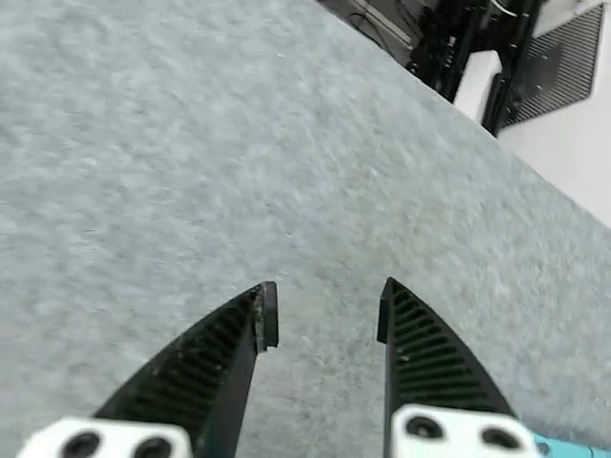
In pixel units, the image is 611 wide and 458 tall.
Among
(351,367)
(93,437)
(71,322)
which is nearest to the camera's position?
(93,437)

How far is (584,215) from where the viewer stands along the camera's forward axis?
34.8 centimetres

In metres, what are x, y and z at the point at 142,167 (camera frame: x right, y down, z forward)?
(-0.082, -0.030, 0.235)

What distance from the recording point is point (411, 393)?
85 millimetres

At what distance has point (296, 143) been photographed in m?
0.267

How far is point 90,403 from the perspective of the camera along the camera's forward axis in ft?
0.691

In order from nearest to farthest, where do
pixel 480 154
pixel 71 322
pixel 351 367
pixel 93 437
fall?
pixel 93 437 → pixel 71 322 → pixel 351 367 → pixel 480 154

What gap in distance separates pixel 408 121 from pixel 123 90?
0.181 meters

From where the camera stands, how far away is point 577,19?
831 millimetres

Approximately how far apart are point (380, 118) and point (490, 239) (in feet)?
0.383

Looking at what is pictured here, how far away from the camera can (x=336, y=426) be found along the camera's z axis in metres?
0.251

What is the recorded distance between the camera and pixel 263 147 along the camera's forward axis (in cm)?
25.9

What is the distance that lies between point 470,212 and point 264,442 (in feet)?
0.659

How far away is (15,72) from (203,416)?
0.712ft

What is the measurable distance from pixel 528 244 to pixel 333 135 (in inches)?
6.70

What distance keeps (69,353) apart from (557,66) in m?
0.939

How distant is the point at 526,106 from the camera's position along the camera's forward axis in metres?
0.842

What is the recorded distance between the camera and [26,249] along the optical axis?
0.210 metres

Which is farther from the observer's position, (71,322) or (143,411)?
(71,322)

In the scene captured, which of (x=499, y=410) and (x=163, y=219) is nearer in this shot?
(x=499, y=410)

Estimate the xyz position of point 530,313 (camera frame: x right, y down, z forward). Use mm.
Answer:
(169, 65, 313)

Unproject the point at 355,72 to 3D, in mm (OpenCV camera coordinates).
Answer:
(41, -100, 288)

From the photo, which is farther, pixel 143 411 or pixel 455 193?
pixel 455 193
